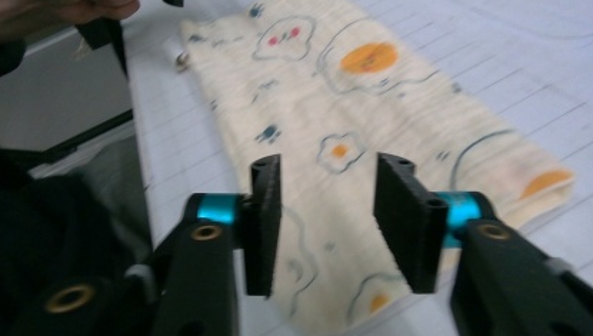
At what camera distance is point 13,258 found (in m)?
0.221

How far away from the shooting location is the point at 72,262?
9.51 inches

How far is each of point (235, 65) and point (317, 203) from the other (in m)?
0.162

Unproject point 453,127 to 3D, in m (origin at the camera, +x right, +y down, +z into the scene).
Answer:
(0.089, -0.023, 0.175)

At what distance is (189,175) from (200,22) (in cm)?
21.5

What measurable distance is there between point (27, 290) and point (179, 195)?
0.133 meters

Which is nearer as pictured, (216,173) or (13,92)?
(216,173)

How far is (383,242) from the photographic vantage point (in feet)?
0.478

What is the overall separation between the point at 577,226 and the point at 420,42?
154 millimetres

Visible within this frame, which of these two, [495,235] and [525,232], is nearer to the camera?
[495,235]

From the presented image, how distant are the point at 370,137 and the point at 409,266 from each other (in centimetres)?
11.5

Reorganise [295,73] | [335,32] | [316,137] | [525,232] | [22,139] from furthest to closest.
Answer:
1. [22,139]
2. [335,32]
3. [295,73]
4. [316,137]
5. [525,232]

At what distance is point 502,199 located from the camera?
0.144m

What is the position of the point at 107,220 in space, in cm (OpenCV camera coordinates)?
(-17.9, 5.0, 29.4)

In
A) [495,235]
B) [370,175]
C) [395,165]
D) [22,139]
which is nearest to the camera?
[495,235]

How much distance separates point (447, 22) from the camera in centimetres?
23.4

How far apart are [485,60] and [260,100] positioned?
0.503 feet

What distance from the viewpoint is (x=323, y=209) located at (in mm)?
164

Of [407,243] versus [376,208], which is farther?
[376,208]

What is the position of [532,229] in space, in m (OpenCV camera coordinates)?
(0.102, 0.027, 0.134)

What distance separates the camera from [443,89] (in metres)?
0.194

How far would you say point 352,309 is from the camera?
0.432ft

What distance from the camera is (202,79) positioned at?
10.51 inches
